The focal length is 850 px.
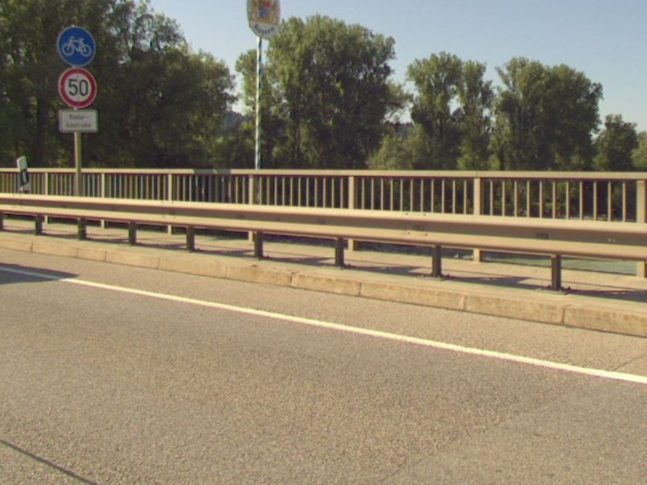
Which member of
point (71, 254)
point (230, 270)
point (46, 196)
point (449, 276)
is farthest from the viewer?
point (46, 196)

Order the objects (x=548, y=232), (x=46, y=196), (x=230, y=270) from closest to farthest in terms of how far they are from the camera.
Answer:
(x=548, y=232) → (x=230, y=270) → (x=46, y=196)

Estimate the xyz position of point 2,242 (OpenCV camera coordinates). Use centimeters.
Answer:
(-496, -2, 1351)

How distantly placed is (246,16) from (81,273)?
4.02 metres

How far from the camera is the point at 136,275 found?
10.2 m

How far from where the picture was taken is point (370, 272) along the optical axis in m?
8.83

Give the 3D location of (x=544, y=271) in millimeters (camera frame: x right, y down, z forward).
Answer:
(2242, 276, 8601)

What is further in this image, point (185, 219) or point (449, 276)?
point (185, 219)

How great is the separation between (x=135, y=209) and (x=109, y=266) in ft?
3.01

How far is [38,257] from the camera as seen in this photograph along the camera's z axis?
39.6 ft

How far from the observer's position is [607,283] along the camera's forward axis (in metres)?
7.81

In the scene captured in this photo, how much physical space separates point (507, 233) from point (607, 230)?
976 millimetres

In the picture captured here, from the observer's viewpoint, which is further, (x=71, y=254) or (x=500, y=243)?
(x=71, y=254)

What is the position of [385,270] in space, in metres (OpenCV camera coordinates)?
(0.67, 0.28, 9.13)

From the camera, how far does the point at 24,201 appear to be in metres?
13.7

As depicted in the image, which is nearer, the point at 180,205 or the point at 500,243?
the point at 500,243

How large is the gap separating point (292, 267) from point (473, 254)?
2.01 metres

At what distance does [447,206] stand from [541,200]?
120cm

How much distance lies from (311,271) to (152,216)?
10.0 ft

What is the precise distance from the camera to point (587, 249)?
22.8ft

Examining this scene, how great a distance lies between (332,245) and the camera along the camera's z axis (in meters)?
9.42

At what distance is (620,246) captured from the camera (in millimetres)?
6852

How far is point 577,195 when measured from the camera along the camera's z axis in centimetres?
847
